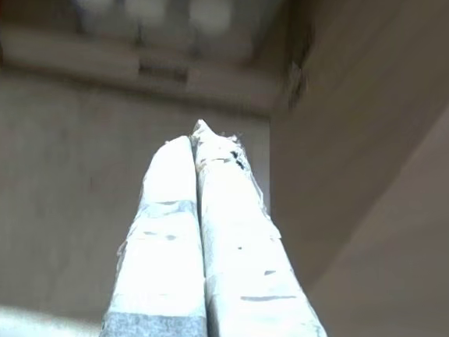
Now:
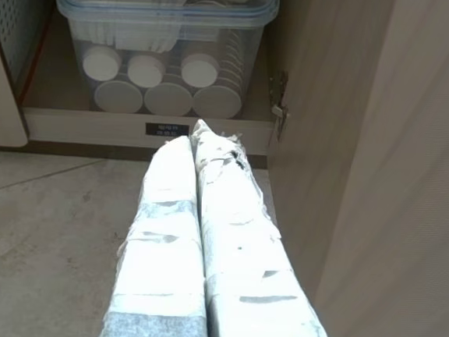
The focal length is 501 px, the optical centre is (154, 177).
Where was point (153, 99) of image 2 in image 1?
[151, 33]
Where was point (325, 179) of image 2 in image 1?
[338, 189]
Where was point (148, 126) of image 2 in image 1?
[142, 65]
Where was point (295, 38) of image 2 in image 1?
out of view
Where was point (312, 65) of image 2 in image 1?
[351, 46]
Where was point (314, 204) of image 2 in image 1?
[317, 205]
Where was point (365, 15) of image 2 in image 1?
[443, 30]
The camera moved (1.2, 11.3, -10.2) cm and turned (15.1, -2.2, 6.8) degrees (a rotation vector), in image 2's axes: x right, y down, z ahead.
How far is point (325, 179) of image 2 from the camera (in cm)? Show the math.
Match in image 1: (338, 189)
Lens distortion: small
Corrected for the turn = (338, 189) rotated by (-15.1, 2.2, -6.8) degrees = (376, 301)
Shift in y = 301 − 179 = 122 px
Pixels from centre = 301 − 177 = 124 px
Depth = (focal length × move down − pixels from centre × move ahead) / shift = (501 × 11.3 − 124 × (-10.2)) / 122 = (5661.3 − (-1264.8)) / 122 = 6926.1 / 122 = 56.8 cm
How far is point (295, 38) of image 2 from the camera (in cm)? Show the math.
Match in image 1: out of view, so can't triangulate
Depth ≈ 67.5 cm
